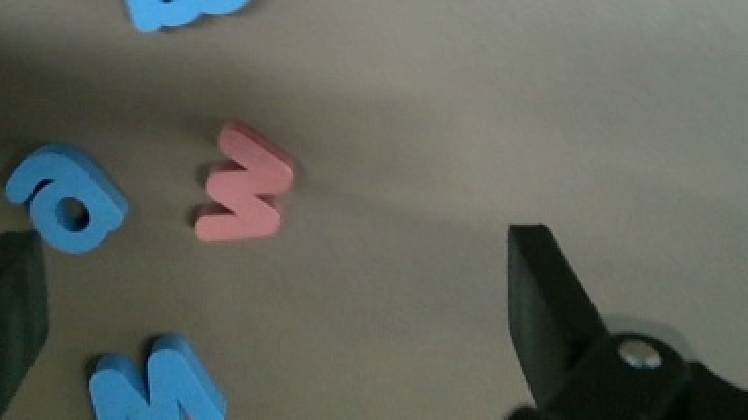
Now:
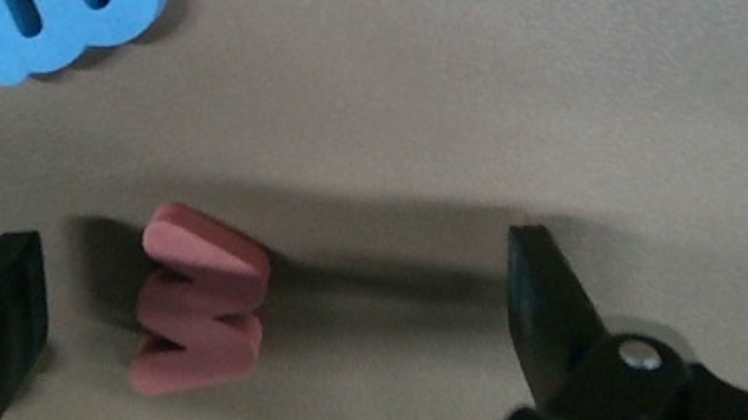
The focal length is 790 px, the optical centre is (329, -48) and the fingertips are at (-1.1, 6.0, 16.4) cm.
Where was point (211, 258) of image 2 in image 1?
[261, 157]
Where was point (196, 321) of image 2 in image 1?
[244, 196]
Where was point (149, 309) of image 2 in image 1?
[213, 184]
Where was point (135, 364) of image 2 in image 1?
[199, 219]
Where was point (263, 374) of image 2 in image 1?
[288, 234]
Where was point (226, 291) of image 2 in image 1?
[267, 179]
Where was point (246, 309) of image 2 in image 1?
[280, 192]
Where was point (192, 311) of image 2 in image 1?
[242, 189]
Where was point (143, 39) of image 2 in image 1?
[236, 13]
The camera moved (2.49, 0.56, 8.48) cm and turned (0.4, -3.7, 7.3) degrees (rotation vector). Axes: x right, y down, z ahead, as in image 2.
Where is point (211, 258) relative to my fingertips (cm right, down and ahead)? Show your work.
Match in image 1: (261, 157)
Lens distortion: small
Without the rotation = (261, 157) rotated by (-0.4, 3.7, -7.3) degrees = (339, 166)
Shift in x = 339 - 211 = 128 px
Pixels from centre = 339 - 329 = 10 px
Depth = (focal length * move right - pixels from centre * move ahead) / shift = (790 * 2.49 - 10 * 8.48) / 128 = (1967.1 - 84.8) / 128 = 1882.3 / 128 = 14.7 cm
Right of the camera = (x - centre x) * depth / focal length = (211 - 329) * 14.7 / 790 = -2.2 cm
Down from the camera = (y - centre y) * depth / focal length = (258 - (-48)) * 14.7 / 790 = 5.7 cm
From the fingertips = (right, down, depth) - fingertips = (-2.2, 5.7, 14.7) - (-1.1, 6.0, 16.4) = (-1.1, -0.3, -1.7) cm
Would the fingertips close on that exact spot? yes
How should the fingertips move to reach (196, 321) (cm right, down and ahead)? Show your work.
Match in image 1: (244, 196)
Lens distortion: small
Without the rotation = (244, 196) rotated by (-0.4, 3.7, -7.3) degrees = (327, 207)
Shift in x = 327 - 196 = 131 px
Pixels from centre = 327 - 329 = -2 px
Depth = (focal length * move right - pixels from centre * move ahead) / shift = (790 * 2.49 - (-2) * 8.48) / 131 = (1967.1 - (-16.96)) / 131 = 1984.06 / 131 = 15.1 cm
Right of the camera = (x - centre x) * depth / focal length = (196 - 329) * 15.1 / 790 = -2.5 cm
Down from the camera = (y - centre y) * depth / focal length = (321 - (-48)) * 15.1 / 790 = 7.1 cm
From the fingertips = (right, down, depth) - fingertips = (-2.5, 7.1, 15.1) - (-1.1, 6.0, 16.4) = (-1.4, 1.1, -1.3) cm
Would the fingertips close on that exact spot? maybe
